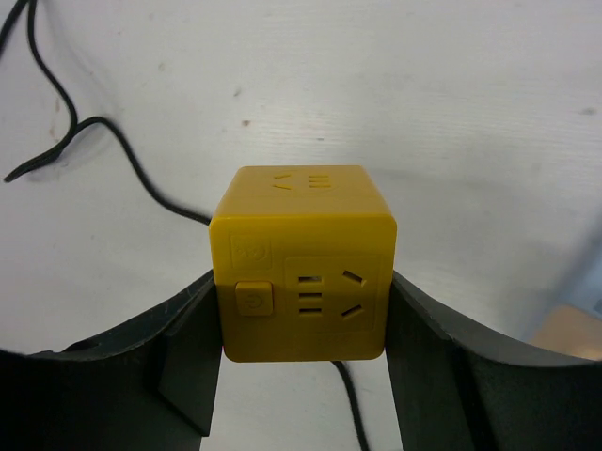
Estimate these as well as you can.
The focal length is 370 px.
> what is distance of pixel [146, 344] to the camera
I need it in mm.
74 millimeters
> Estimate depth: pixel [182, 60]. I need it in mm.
337 millimeters
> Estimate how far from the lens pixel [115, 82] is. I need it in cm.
37.6 centimeters
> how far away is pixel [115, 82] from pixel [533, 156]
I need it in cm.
38.6 centimeters
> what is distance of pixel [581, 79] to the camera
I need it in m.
0.222 meters
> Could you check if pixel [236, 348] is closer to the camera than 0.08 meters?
No
